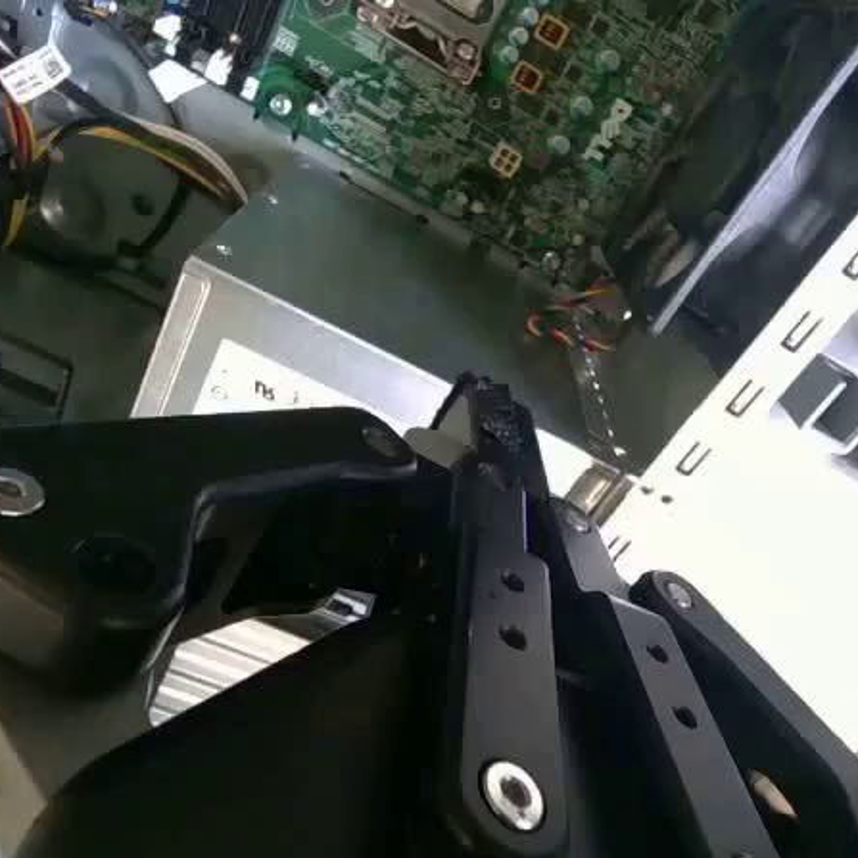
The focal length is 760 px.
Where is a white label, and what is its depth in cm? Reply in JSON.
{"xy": [37, 71], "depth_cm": 28.3}
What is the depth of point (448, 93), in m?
0.308
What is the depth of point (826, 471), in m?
0.416
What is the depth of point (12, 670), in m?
0.066
